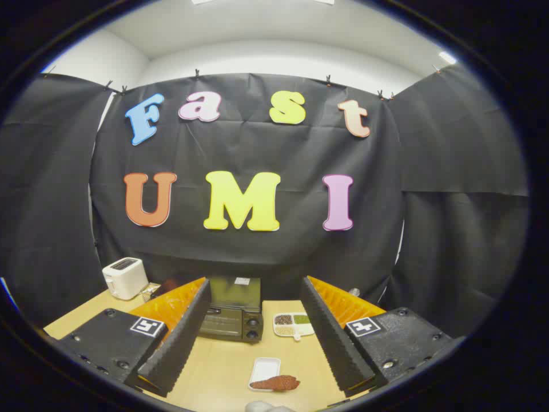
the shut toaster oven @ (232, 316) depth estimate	39.8 centimetres
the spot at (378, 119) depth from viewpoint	81.9 centimetres
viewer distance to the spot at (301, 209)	84.4 centimetres
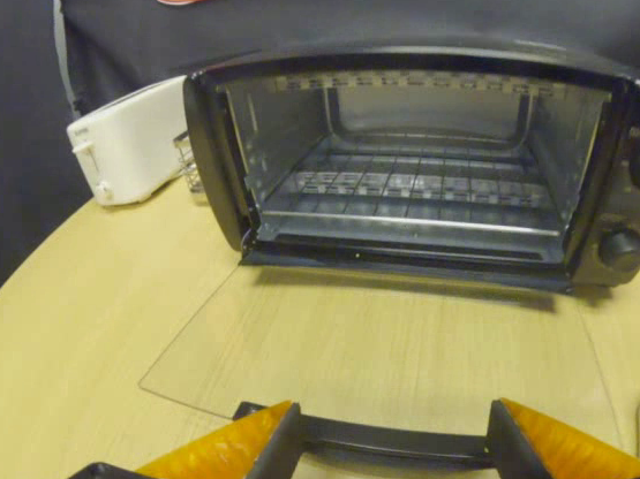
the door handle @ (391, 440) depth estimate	13.7 centimetres
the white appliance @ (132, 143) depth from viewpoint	44.8 centimetres
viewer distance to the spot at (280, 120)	32.4 centimetres
